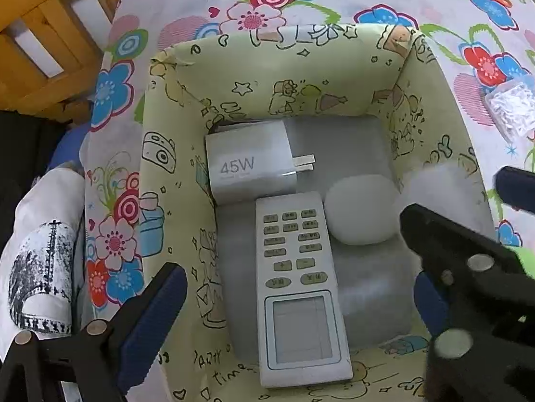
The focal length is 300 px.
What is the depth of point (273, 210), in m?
0.189
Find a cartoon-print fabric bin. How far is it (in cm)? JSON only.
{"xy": [376, 70], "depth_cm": 17.7}
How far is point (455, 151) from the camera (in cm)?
13.4
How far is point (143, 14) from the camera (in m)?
0.286
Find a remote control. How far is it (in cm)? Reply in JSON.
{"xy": [301, 333], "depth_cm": 13.3}
